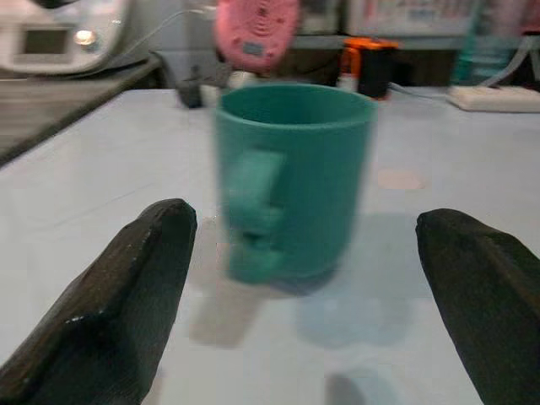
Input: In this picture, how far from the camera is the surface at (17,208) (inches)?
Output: 10.4 inches from the camera.
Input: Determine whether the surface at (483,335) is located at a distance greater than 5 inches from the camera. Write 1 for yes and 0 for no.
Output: 0
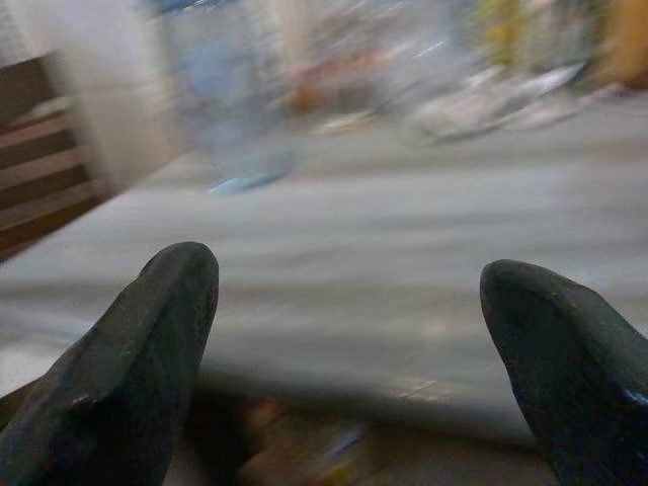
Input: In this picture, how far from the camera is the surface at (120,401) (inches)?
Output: 2.3 inches from the camera.
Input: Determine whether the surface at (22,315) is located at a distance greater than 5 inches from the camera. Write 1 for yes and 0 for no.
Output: 1
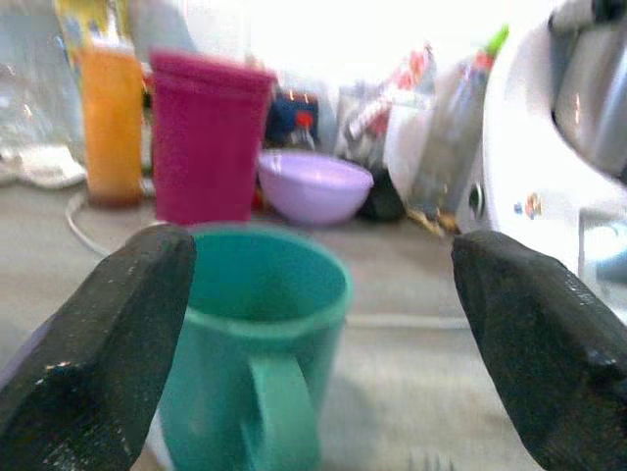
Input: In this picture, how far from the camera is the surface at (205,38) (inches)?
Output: 23.6 inches from the camera.
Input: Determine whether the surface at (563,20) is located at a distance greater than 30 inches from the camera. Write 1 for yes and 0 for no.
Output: 0
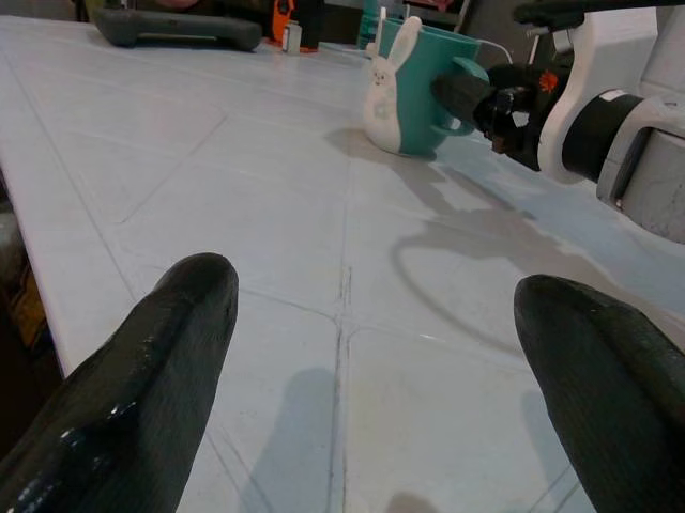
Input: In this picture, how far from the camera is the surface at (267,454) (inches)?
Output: 5.0 inches from the camera.
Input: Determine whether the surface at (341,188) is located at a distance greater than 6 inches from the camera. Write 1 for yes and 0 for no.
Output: 1
